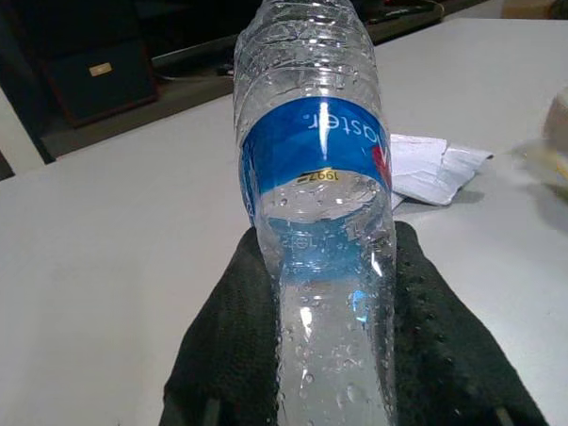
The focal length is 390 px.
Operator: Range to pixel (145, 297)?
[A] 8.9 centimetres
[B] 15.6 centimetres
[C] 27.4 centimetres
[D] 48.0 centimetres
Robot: [C]
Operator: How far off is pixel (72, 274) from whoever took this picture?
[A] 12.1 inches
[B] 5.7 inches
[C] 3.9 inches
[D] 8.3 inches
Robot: [A]
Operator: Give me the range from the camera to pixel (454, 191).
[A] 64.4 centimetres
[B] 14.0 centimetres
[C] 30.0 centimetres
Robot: [C]
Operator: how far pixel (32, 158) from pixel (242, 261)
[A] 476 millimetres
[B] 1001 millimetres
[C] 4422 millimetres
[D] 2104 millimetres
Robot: [B]
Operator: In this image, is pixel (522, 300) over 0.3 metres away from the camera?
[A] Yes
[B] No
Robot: [B]
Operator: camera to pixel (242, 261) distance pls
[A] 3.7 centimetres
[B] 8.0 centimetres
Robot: [B]
